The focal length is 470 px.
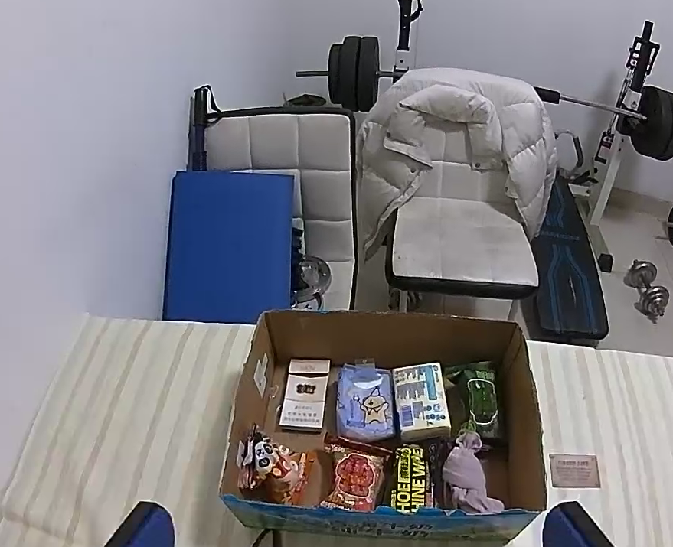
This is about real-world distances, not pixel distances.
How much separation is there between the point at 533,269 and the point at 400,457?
35.16 inches

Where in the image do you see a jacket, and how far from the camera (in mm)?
(527, 138), 1278 mm

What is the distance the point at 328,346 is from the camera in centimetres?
61.1

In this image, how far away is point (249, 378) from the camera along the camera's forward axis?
53.2 centimetres

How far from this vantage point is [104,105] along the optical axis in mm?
730

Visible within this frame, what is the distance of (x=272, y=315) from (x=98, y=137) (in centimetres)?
47.4

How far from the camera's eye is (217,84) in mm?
1197

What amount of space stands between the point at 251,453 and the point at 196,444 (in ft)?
0.388

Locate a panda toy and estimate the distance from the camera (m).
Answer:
(262, 454), 0.485 m

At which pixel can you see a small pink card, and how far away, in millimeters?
[578, 470], 510 millimeters

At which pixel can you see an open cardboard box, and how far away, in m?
[532,431], 0.458 m

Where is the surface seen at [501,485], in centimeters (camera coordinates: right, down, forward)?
(19.9, 24.9, 49.5)

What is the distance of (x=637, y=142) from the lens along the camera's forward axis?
5.434 ft

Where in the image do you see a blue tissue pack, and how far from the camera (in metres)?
[367, 402], 0.563 metres

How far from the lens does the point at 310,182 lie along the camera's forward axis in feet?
3.796

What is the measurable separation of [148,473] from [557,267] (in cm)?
157.1

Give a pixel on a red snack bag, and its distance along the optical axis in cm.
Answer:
(352, 478), 48.8 cm

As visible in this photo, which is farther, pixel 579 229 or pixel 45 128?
pixel 579 229

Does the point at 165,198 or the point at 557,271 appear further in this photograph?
the point at 557,271

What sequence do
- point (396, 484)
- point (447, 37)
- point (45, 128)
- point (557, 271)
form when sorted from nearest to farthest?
1. point (396, 484)
2. point (45, 128)
3. point (557, 271)
4. point (447, 37)

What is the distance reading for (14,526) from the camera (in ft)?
1.523

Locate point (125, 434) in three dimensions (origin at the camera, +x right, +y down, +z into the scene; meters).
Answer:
(-0.297, 0.210, 0.576)

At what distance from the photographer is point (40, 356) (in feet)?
2.015
